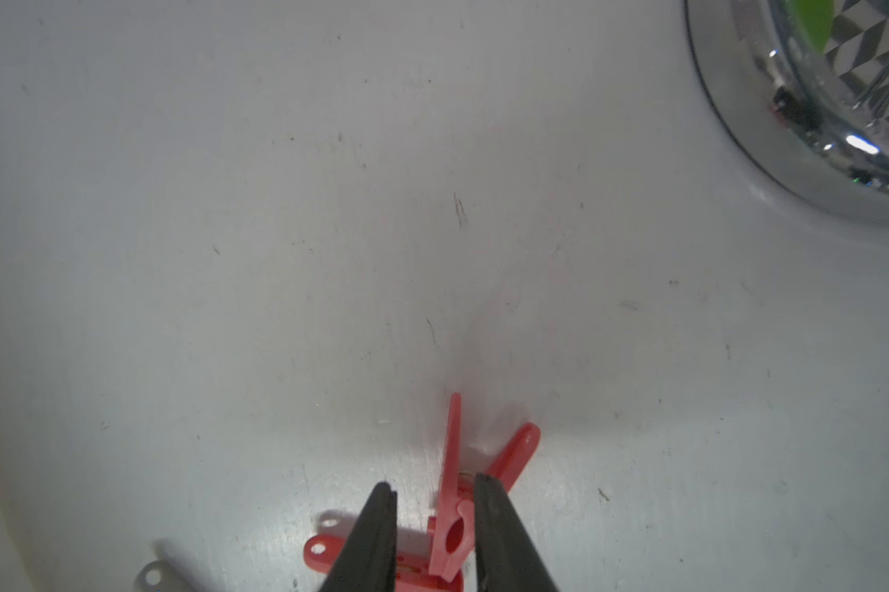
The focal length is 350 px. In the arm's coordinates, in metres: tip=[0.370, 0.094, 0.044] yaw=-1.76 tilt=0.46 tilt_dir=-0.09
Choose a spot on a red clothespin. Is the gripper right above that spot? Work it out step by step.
Red clothespin: at (452, 525)
Going straight down, the gripper lands at: (414, 440)
Offset right in the picture ≈ 0.013 m
Offset up in the picture ≈ -0.022 m
Picture right, in the arm's axes = (cos(yaw), sin(yaw)) = (cos(-1.76), sin(-1.76)) = (-0.188, -0.982)
Picture up, in the arm's axes = (-sin(yaw), cos(yaw)) = (0.982, -0.188)
Move = offset right × picture right + offset up × picture up = 0.013 × (-0.188, -0.982) + (-0.022) × (0.982, -0.188) = (-0.024, -0.009) m
Target = tip + move = (0.370, 0.094) + (-0.024, -0.009) = (0.346, 0.085) m
Distance to move = √((-0.024)² + (-0.009)²) = 0.026 m
Lined up (within 0.02 m)? 0.026 ≥ 0.02, so no
